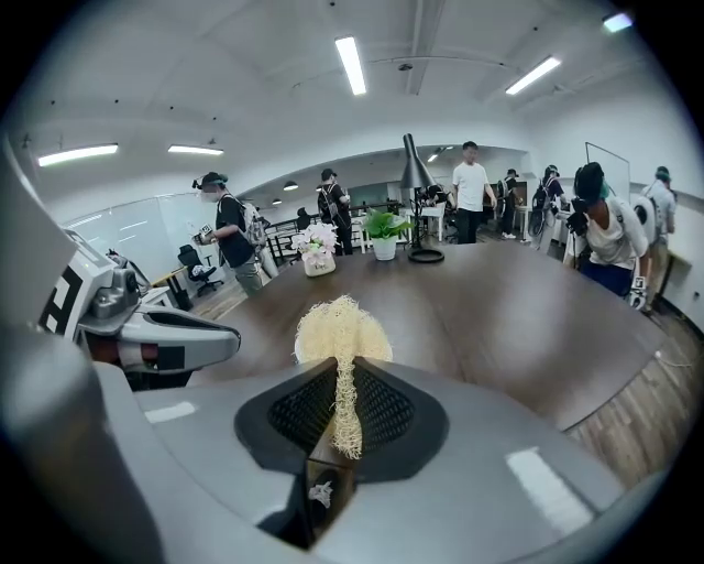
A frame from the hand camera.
Depth comparison of the scrubber at 338,328 and point 385,219: the farther is point 385,219.
Point 426,379 appears at a camera distance of 7 cm.
Relative to the camera, point 448,273 sits at a depth of 46 cm.
A string stretched from the scrubber at 338,328 to point 385,219 would measure 58 cm.
Relative to the camera, point 230,183 sits at a depth of 351 cm.
The estimated depth of point 249,151 from the camera is 306 cm.
The camera is separated from point 306,218 by 331 cm.
The estimated depth of point 432,164 from the camera is 372 cm.
